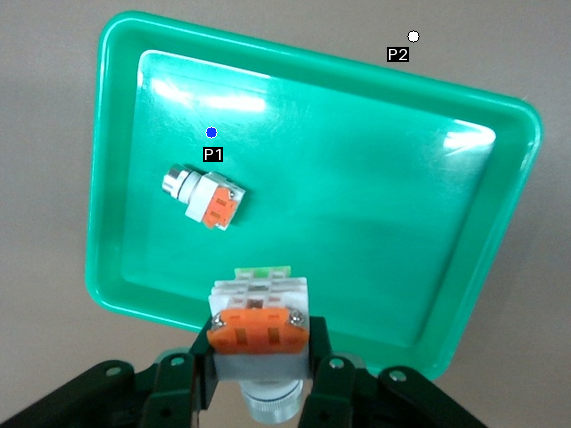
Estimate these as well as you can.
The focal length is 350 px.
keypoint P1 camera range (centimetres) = 29.1
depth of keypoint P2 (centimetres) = 26.1
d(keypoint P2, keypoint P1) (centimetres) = 17.6
